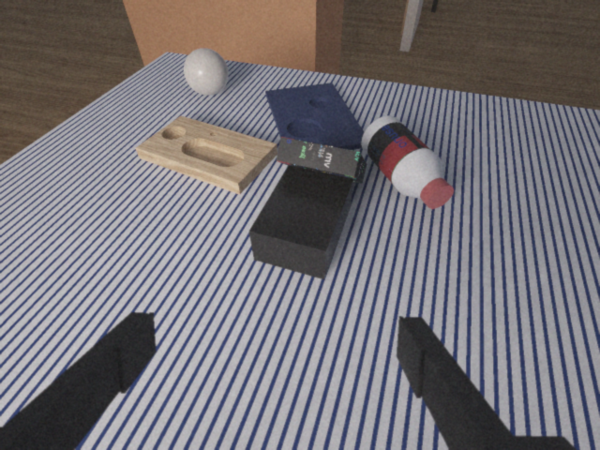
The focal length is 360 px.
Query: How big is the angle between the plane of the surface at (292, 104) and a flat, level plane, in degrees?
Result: 0
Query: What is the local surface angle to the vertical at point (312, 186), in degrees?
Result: 90
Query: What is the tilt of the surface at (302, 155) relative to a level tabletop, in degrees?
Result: 47
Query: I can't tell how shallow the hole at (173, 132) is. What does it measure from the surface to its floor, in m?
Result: 0.013
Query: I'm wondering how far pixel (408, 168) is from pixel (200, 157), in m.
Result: 0.253
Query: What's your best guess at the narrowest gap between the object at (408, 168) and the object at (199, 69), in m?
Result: 0.249
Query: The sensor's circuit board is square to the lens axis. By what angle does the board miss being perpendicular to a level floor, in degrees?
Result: 47
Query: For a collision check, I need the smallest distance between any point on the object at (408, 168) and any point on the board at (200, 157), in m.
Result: 0.105
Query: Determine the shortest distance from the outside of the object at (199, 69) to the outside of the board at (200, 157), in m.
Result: 0.068
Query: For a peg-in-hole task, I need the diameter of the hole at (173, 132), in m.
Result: 0.031
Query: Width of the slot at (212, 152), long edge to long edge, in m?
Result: 0.038
